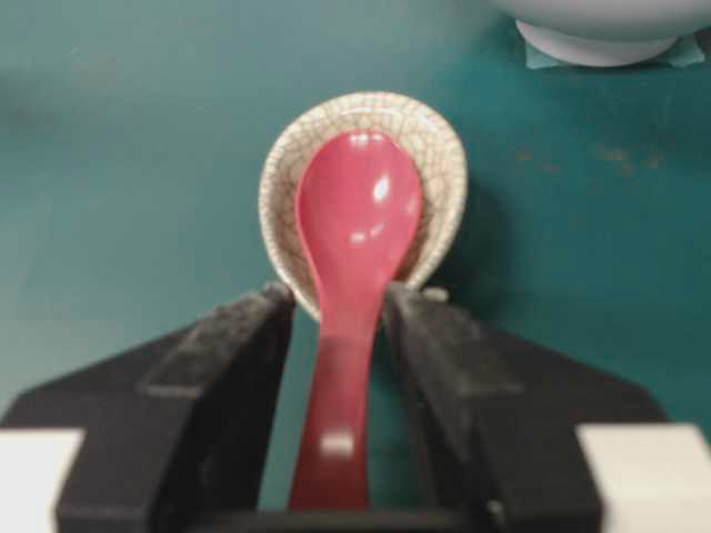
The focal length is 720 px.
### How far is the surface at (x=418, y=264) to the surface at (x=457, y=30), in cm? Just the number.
14.1

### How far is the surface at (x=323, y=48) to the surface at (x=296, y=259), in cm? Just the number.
12.8

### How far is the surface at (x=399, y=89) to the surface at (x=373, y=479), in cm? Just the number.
15.8

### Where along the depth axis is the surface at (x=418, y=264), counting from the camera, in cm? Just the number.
20.5

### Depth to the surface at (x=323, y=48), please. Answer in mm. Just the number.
303

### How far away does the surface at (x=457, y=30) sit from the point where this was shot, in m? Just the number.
0.301

